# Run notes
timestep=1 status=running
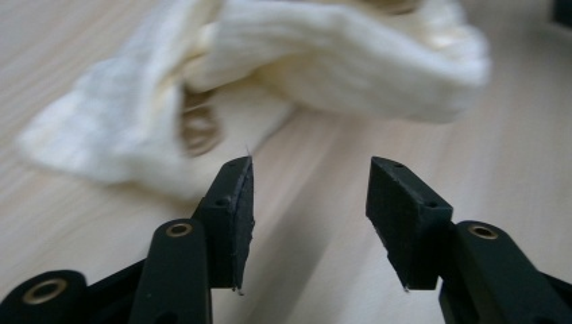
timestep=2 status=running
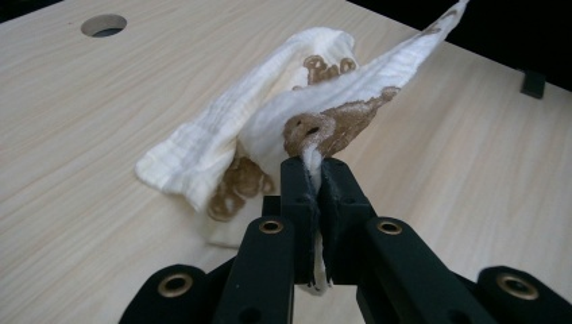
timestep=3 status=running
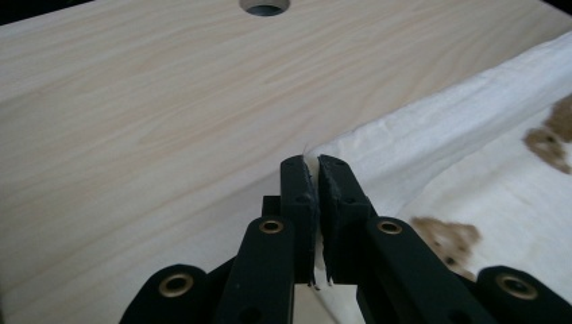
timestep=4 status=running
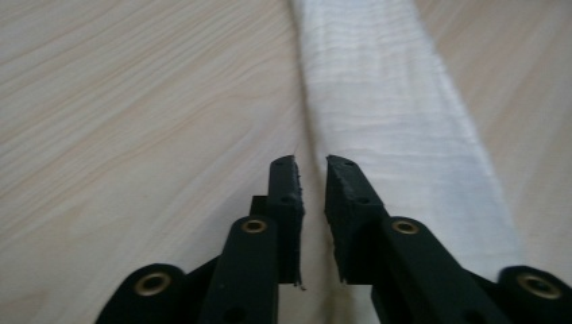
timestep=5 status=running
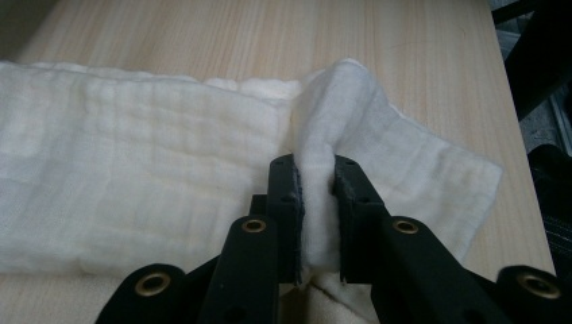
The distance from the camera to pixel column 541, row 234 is 12.1 cm.
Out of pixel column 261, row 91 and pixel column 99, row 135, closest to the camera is pixel column 99, row 135.
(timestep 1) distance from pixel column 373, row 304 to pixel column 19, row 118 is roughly 18.6 cm
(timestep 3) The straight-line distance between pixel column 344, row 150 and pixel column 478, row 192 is 11.8 cm.
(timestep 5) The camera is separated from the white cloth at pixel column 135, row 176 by 9.2 cm.
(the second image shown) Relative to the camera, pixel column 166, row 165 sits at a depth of 23.5 cm.
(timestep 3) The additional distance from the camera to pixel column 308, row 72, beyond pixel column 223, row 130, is 3.4 cm.
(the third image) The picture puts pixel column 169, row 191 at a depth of 17.7 cm.
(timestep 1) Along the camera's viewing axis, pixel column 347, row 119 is 16.2 cm out.
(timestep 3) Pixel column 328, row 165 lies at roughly 10.1 cm from the camera.
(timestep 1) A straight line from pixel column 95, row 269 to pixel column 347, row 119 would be 13.7 cm long.
